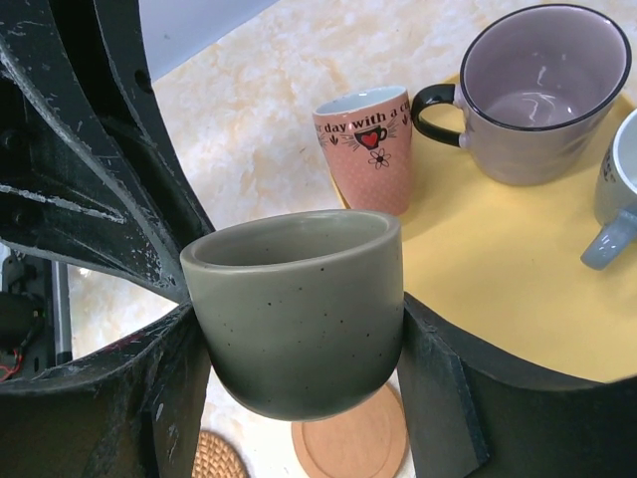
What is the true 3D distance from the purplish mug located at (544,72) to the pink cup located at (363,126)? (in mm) about 140 millimetres
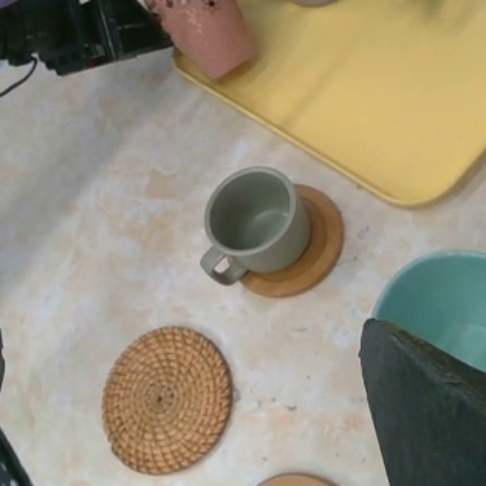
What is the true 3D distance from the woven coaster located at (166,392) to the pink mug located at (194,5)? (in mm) about 302 millimetres
